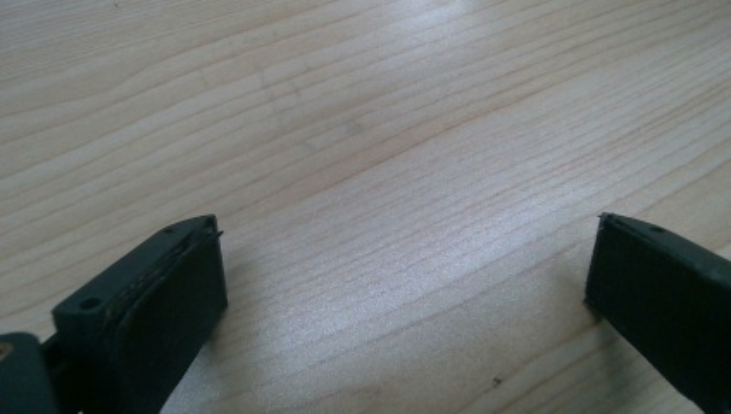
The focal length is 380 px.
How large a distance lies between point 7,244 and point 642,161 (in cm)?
18.8

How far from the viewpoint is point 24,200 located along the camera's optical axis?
0.364 feet

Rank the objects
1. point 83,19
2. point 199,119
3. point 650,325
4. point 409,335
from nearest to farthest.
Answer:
1. point 650,325
2. point 409,335
3. point 199,119
4. point 83,19

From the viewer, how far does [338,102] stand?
126 mm

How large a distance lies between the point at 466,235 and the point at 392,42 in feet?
0.259

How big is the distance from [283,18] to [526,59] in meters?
0.093

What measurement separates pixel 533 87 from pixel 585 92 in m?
0.017

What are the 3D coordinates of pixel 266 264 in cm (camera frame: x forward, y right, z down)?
(10.2, -2.7, 1.6)

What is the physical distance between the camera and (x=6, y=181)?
0.114m

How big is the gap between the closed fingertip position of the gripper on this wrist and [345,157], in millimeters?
28

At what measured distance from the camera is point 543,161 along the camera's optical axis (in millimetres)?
115

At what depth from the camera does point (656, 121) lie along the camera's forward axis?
0.396ft

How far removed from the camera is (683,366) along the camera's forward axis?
0.213 feet

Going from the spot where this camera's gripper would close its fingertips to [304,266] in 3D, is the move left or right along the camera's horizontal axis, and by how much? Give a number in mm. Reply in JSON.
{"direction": "left", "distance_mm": 26}

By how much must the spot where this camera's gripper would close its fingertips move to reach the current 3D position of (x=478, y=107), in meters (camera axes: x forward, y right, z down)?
(0.011, 0.028, -0.040)

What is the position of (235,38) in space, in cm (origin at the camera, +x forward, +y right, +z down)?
(14.0, -4.9, -6.3)

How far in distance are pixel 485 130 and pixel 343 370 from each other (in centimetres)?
8.3

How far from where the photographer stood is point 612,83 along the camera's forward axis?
0.421 feet

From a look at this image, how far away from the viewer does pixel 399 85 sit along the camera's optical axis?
129 mm

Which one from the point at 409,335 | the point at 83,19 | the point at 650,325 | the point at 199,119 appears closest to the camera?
the point at 650,325

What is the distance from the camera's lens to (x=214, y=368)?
9.0cm

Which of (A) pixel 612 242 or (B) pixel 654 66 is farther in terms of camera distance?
(B) pixel 654 66

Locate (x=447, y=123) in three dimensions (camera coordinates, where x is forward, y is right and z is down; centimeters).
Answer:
(12.2, 2.6, -2.7)

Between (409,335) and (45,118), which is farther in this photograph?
(45,118)

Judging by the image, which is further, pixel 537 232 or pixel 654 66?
pixel 654 66

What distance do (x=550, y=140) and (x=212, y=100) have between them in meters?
0.112

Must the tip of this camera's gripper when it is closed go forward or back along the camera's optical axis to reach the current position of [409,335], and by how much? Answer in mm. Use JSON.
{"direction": "back", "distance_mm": 20}
